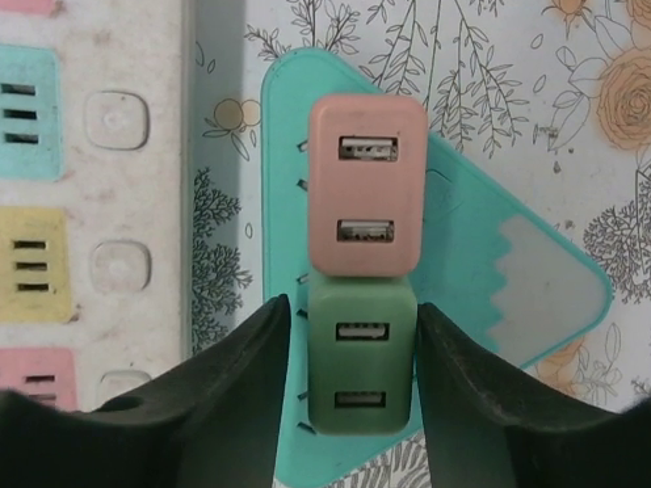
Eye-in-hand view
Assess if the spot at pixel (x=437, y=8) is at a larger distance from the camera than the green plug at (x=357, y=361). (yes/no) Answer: yes
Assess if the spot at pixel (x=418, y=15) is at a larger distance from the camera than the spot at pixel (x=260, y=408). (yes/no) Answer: yes
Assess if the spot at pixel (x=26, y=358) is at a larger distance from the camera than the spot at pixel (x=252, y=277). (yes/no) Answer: no
